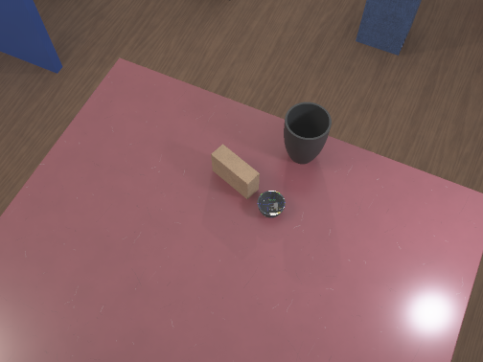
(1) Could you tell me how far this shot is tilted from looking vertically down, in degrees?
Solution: 31
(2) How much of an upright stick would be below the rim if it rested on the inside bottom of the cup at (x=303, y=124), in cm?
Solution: 11
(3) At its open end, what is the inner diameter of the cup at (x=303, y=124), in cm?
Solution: 9
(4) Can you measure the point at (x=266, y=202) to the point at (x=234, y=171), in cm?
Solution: 10
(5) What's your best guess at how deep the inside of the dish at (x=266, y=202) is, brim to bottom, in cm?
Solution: 2
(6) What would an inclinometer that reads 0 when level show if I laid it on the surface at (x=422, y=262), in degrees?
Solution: 0
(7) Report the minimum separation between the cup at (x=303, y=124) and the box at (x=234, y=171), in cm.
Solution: 9
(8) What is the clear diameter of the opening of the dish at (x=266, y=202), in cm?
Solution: 5
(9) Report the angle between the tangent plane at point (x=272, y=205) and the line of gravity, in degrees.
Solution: 89
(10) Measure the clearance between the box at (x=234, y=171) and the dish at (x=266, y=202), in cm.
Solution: 2
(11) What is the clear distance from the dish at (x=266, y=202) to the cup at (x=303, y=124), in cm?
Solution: 9
